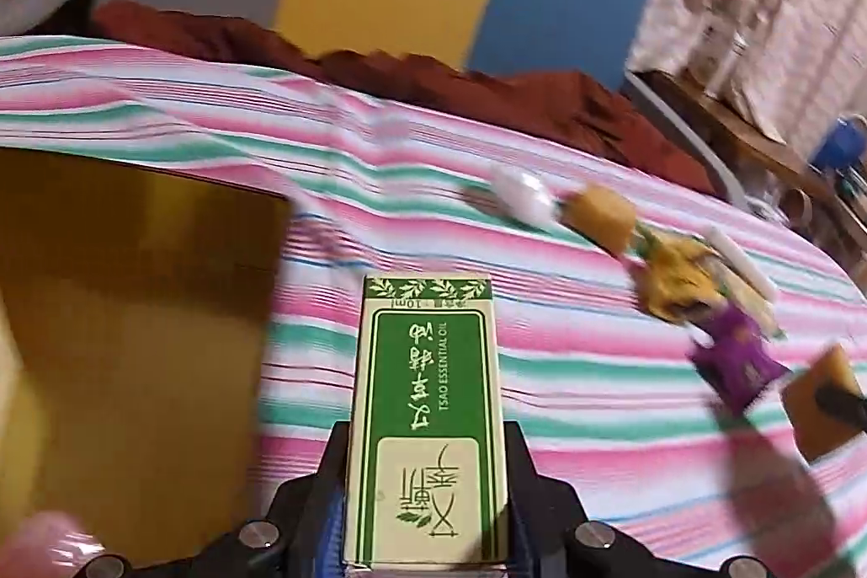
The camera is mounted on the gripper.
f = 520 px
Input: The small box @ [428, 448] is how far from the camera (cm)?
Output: The camera is 10.0 centimetres from the small box @ [428, 448].
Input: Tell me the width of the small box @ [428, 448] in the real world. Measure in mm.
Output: 31 millimetres or so.
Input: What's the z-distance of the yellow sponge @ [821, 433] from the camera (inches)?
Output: Somewhere near 10.3 inches.
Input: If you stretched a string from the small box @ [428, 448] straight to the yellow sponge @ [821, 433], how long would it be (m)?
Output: That's roughly 0.313 metres.
